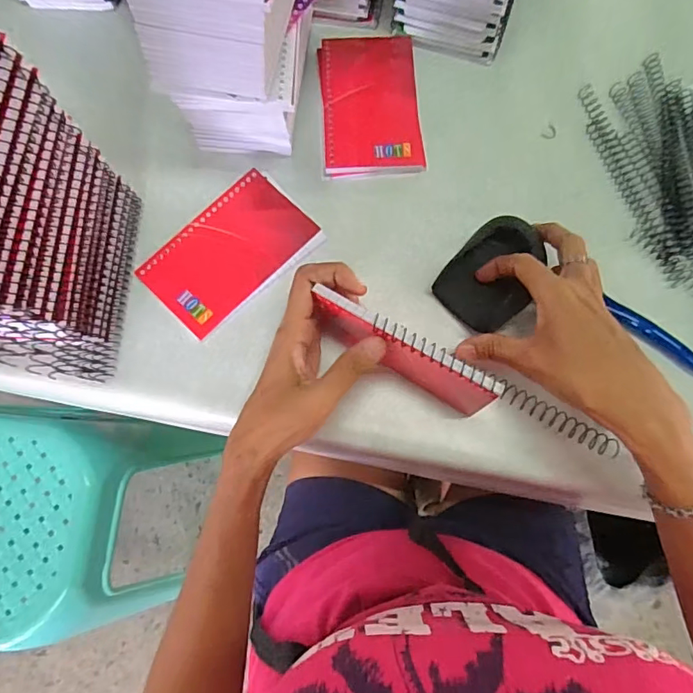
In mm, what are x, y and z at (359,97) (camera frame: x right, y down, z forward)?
(11, -212, 425)

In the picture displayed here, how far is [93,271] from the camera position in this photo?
34.9 centimetres

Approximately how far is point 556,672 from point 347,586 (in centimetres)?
19.7

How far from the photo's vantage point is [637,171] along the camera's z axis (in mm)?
409

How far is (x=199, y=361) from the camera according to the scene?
1.247ft

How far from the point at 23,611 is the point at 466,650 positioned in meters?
0.556

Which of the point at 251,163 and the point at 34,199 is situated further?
the point at 251,163

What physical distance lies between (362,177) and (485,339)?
0.563 ft

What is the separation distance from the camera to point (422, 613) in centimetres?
29.0

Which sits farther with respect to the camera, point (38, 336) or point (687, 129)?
point (687, 129)

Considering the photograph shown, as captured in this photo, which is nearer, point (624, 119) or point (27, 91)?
point (27, 91)

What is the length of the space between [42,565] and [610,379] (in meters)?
0.626

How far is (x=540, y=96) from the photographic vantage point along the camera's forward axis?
0.434 m

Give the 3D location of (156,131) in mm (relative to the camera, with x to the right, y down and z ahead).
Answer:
(-162, -183, 424)

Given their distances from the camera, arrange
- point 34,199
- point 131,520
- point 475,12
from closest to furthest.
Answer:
point 34,199 → point 475,12 → point 131,520

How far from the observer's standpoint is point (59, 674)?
3.328 ft

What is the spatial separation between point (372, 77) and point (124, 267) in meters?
0.262

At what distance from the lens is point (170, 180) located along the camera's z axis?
41.7cm

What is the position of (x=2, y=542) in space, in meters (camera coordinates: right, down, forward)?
(-0.402, 0.229, 0.584)

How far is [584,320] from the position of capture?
0.997 feet

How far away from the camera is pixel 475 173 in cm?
42.1

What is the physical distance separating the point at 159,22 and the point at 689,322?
1.396ft

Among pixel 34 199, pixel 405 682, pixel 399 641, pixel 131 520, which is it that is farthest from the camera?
pixel 131 520
